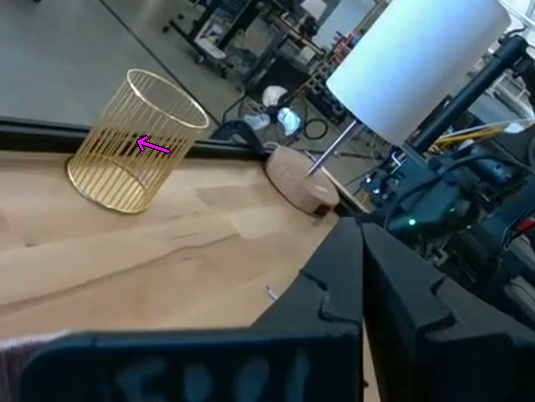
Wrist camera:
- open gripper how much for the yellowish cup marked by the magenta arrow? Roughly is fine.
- For the yellowish cup marked by the magenta arrow, the width is 7 centimeters.
